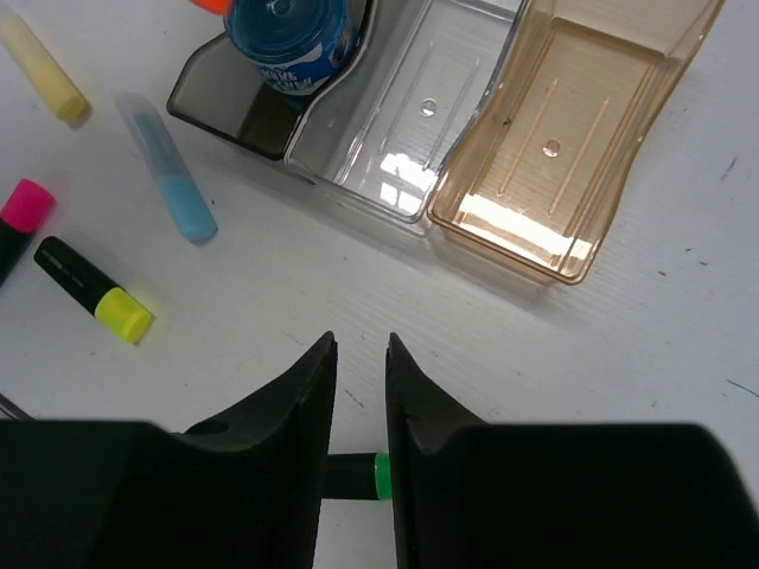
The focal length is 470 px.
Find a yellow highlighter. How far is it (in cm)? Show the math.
Location: (53, 85)
Edge pixels: (24, 73), (49, 53)
Span in the image = sqrt((49 - 24)^2 + (73 - 53)^2) = 32 px
Real span ≈ 2.3 cm
Distance from the camera = focal length * real span / span in the image = 470 * 2.3 / 32 = 33.8 cm
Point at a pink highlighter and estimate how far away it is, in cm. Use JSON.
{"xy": [30, 204], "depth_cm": 33.8}
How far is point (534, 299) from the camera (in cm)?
27.5
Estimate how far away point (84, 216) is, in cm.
34.4
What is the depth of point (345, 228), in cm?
30.2
